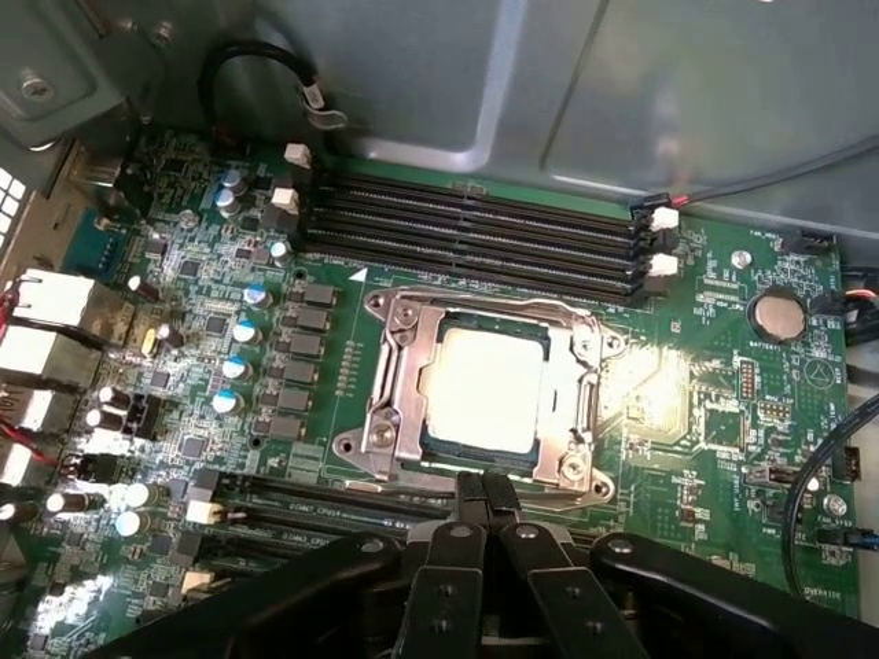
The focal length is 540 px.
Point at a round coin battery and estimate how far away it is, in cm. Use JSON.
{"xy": [779, 316], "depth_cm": 21.4}
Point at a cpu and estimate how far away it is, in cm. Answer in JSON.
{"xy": [482, 391], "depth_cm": 19.6}
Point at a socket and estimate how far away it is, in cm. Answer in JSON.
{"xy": [389, 398], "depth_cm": 19.6}
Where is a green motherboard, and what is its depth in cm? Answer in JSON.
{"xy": [716, 398], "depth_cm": 20.7}
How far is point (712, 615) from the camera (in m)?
0.083
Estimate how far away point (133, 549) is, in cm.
18.1
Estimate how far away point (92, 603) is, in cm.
17.7
